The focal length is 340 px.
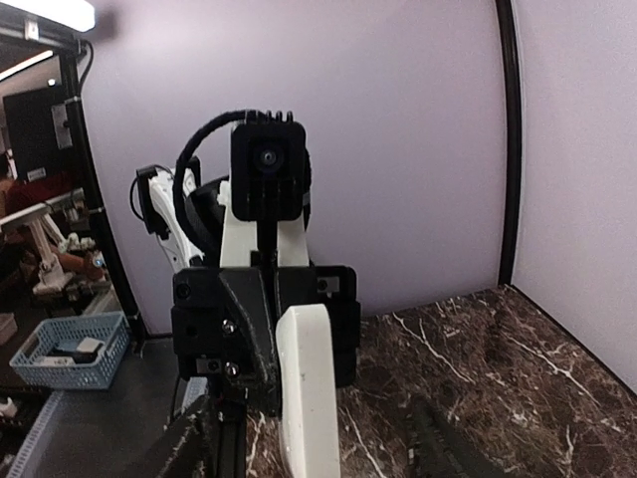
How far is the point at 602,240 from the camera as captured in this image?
51.4cm

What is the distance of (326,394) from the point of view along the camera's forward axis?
8.3cm

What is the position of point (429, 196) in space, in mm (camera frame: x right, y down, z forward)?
(287, -103, 778)

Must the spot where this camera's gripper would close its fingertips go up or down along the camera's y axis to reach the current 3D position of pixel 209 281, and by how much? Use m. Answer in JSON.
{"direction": "up", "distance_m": 0.031}

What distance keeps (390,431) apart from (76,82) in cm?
92.1

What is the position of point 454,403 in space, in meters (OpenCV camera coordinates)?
(0.255, 0.288, 0.517)

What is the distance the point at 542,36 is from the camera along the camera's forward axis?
1.792 feet

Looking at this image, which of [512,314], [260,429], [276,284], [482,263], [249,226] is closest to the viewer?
[276,284]

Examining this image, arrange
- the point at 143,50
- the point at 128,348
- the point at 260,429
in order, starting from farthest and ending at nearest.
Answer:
the point at 128,348 > the point at 143,50 > the point at 260,429

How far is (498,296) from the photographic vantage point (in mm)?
793

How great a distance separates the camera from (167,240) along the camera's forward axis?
49.3cm

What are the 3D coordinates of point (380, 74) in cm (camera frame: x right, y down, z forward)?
(15.4, -35.5, 66.4)

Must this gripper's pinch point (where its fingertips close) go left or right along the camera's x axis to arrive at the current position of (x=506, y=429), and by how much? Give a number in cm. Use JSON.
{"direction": "right", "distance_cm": 32.4}

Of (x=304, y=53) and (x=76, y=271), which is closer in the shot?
(x=304, y=53)

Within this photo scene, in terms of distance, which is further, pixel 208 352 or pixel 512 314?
pixel 512 314

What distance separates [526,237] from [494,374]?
41.2 cm

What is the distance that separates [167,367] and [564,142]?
101.9 centimetres

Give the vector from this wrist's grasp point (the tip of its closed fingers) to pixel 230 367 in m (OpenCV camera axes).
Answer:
(-0.039, 0.010, 0.061)

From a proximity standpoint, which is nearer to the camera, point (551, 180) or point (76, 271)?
point (551, 180)

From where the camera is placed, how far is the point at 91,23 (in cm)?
49.7

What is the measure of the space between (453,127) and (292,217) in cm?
70.4

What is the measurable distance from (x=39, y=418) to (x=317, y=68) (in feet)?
3.205

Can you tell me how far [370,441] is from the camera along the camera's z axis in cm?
47.9

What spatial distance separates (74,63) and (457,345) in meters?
1.032

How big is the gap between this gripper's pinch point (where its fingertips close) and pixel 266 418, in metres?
0.532

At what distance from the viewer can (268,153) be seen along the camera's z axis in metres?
0.159

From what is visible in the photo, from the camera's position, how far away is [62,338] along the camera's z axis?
769 mm
